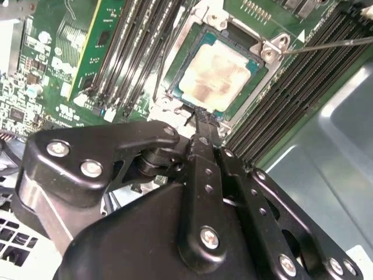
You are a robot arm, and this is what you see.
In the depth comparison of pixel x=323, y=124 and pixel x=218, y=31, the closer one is pixel x=218, y=31.
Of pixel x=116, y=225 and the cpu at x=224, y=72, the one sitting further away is the cpu at x=224, y=72.
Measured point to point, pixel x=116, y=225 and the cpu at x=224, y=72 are 137mm apart.
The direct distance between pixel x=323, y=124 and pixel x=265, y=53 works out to 75mm.
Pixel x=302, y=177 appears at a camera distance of 179mm.
